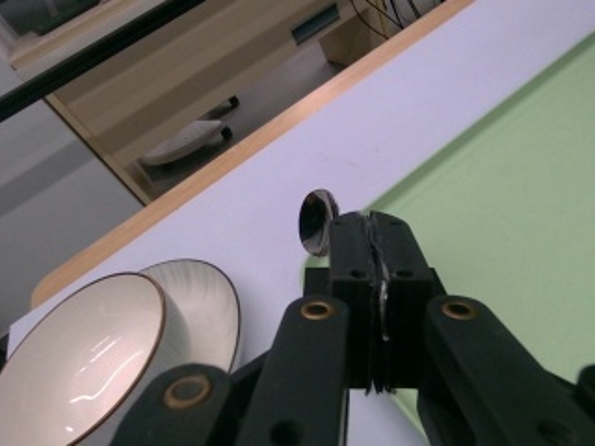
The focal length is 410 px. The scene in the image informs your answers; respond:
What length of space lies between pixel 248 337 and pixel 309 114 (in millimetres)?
331

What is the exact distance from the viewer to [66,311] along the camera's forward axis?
275mm

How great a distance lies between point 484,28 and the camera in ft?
1.495

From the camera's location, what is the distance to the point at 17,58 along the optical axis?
114.6 centimetres

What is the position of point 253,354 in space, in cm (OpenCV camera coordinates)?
(-2.9, 8.8, 27.3)

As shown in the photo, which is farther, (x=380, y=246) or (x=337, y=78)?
(x=337, y=78)

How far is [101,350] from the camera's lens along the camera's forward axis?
280mm

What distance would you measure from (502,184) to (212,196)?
0.938 feet

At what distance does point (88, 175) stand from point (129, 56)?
1.266 feet

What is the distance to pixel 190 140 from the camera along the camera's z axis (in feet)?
5.907

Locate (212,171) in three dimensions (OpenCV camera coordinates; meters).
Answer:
(-0.106, -0.065, 0.521)

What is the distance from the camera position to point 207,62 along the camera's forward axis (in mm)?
1371

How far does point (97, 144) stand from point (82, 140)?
1.66 inches

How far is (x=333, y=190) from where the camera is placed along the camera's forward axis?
1.188 feet

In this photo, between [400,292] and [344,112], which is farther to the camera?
[344,112]

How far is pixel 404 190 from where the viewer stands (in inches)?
12.38

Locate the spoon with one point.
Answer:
(317, 222)

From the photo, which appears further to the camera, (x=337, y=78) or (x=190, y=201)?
(x=337, y=78)
